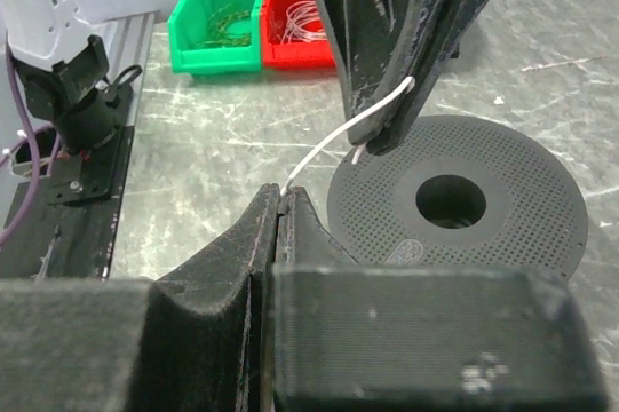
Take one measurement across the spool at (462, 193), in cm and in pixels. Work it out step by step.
Actual span ≈ 19.7 cm
Edge pixels: (332, 183), (584, 203)
Span in the image = √((584 − 332)² + (203 − 183)²) = 253 px
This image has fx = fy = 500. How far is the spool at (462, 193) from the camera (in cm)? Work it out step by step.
Depth = focal length × actual span ÷ span in the image = 500 × 19.7 ÷ 253 = 38.9 cm
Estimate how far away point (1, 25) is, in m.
0.795
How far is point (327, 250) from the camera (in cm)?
9.1
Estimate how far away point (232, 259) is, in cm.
8.8
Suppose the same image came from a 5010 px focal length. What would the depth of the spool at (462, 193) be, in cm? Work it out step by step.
Depth = focal length × actual span ÷ span in the image = 5010 × 19.7 ÷ 253 = 390.1 cm
